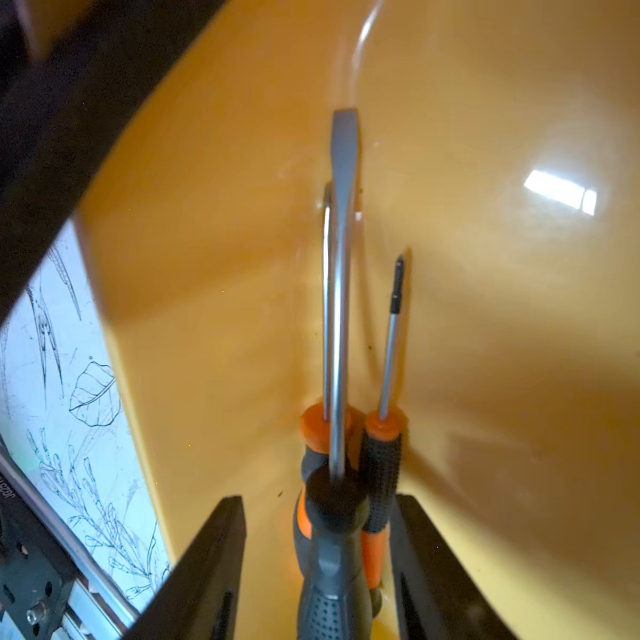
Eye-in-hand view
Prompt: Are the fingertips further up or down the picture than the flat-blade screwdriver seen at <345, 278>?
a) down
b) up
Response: a

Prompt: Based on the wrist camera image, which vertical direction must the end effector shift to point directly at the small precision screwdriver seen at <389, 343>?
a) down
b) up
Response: b

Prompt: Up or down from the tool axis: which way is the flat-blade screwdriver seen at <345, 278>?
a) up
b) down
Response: a

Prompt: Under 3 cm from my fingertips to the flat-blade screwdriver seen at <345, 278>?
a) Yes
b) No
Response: b

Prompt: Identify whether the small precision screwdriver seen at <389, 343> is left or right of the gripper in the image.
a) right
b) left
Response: a

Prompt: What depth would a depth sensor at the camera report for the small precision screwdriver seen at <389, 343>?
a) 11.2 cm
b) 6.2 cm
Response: a

